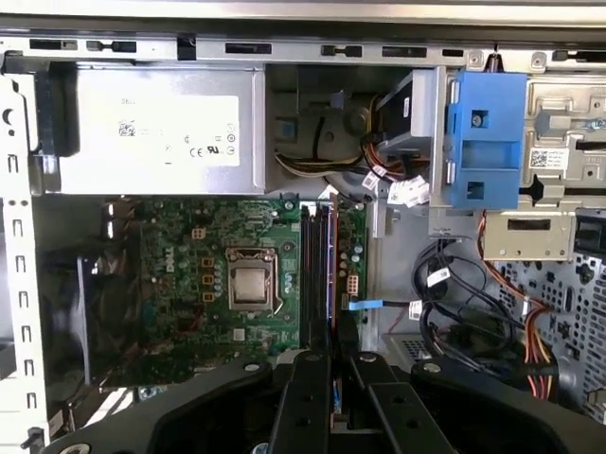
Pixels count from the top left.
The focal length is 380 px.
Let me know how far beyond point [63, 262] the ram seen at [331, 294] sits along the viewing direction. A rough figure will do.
13 cm

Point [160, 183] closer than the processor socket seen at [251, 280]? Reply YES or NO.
YES

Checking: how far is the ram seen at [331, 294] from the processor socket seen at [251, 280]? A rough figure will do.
8 cm

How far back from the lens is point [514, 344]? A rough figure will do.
35 cm

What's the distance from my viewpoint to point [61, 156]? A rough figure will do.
23 cm

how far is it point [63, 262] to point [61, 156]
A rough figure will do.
7 cm

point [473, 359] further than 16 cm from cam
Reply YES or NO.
YES

